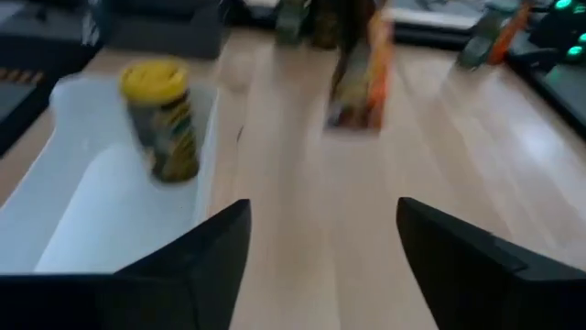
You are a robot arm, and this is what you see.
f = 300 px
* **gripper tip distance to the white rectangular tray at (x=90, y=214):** 0.243m
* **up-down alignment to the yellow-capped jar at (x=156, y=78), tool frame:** 0.038m up
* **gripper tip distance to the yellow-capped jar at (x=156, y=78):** 0.181m
